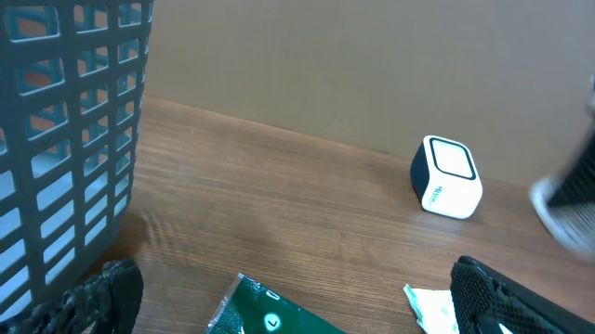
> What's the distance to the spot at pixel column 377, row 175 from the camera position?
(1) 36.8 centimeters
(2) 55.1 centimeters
(2) 55.1 centimeters
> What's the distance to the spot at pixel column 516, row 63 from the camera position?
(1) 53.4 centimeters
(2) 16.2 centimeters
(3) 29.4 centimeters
(1) 53.4 centimeters
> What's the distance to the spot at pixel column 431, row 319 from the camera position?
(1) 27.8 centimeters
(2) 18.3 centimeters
(1) 27.8 centimeters
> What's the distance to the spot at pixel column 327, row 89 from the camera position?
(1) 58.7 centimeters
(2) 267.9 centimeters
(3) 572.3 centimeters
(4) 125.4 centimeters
(1) 58.7 centimeters
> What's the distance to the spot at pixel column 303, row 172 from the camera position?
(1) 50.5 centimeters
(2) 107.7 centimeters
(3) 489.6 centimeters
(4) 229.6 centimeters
(1) 50.5 centimeters
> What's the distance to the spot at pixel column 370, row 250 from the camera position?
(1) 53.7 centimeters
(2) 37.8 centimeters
(2) 37.8 centimeters
